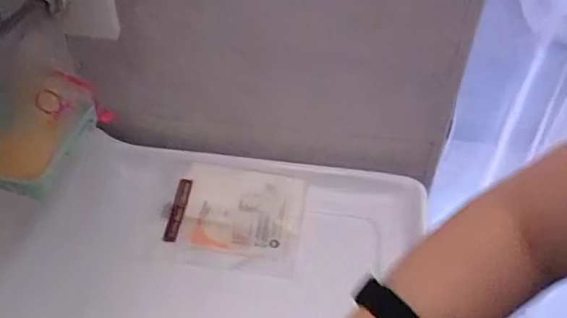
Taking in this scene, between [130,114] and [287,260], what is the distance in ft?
0.95

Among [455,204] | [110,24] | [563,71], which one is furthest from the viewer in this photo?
[455,204]

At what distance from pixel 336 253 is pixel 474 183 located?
0.32m

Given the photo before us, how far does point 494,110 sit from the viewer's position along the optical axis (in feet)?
2.61

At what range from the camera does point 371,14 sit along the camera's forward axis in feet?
1.89

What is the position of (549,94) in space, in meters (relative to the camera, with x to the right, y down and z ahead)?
(0.389, -0.095, 0.771)

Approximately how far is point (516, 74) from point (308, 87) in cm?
31.8

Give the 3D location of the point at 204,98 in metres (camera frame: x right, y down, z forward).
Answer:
(-0.106, -0.081, 0.702)

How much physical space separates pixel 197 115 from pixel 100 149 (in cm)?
13.4

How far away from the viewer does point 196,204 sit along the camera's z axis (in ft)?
2.22

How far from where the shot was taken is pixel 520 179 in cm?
33.3

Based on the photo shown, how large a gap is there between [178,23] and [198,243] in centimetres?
26.7

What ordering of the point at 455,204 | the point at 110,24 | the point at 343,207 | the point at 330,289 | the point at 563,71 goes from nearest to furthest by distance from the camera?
the point at 110,24 → the point at 330,289 → the point at 343,207 → the point at 563,71 → the point at 455,204

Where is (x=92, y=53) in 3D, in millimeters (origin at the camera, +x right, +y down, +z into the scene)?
(-235, -130, 650)

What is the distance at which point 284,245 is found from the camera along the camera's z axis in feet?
2.12

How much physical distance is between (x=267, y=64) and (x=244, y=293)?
279mm

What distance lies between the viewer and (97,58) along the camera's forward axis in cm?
65.5

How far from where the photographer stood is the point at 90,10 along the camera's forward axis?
0.50m

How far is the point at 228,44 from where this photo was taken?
63.8 centimetres

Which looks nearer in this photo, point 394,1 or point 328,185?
point 394,1

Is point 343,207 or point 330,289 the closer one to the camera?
point 330,289

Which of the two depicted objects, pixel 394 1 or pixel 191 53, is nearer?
pixel 394 1

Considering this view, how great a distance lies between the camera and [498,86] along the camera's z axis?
77.4 centimetres
